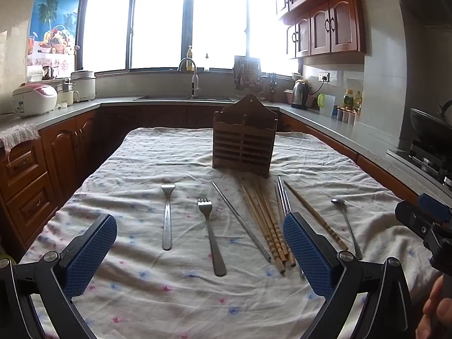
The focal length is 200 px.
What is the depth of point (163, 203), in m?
0.353
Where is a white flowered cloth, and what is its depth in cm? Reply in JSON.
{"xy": [156, 306], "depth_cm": 16.5}
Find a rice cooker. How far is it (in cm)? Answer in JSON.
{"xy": [31, 98], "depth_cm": 92.9}
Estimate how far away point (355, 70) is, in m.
1.090
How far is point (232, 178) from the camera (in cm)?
45.0
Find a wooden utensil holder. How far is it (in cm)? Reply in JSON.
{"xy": [245, 126], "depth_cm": 44.2}
